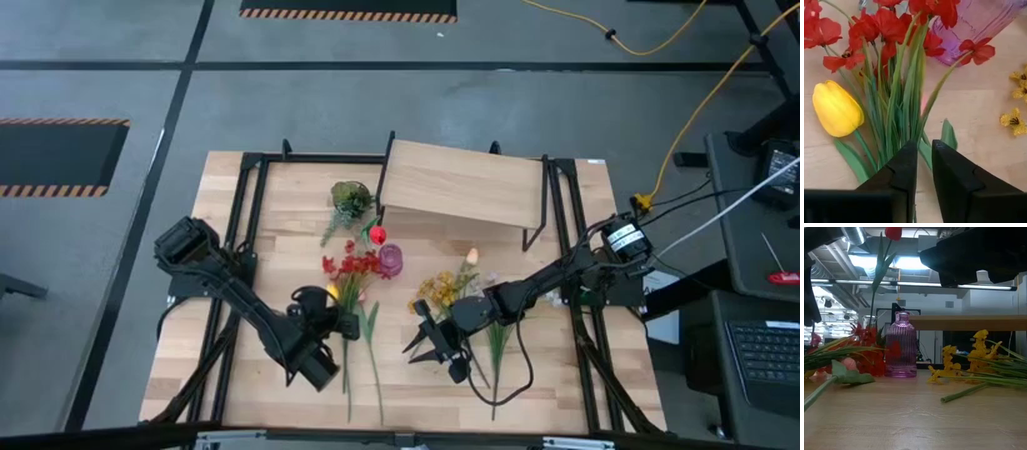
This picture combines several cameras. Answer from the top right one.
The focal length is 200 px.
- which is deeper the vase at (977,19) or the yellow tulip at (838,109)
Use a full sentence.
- Of the pair the vase at (977,19) and the yellow tulip at (838,109), the one farther out is the vase.
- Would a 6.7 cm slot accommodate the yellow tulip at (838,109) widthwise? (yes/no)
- Yes
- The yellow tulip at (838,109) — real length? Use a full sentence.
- The longest visible dimension of the yellow tulip at (838,109) is 4.4 cm.
